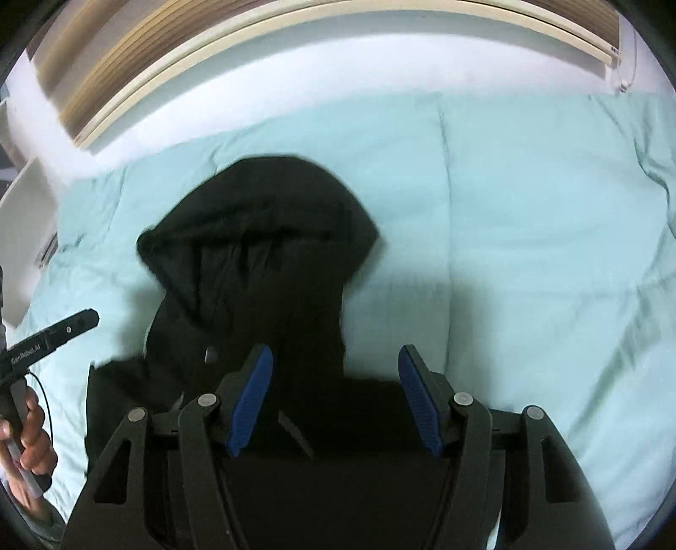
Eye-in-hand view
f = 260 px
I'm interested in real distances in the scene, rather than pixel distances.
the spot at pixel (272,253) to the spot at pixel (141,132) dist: 58.4 cm
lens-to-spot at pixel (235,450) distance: 6.2 cm
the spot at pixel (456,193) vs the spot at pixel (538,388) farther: The spot at pixel (456,193)
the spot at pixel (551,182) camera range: 21.0 cm
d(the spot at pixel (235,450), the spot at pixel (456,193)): 29.0 cm
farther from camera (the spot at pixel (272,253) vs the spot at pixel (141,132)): The spot at pixel (141,132)
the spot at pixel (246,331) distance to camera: 23.0 cm
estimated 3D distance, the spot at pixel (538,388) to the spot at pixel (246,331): 27.8 cm
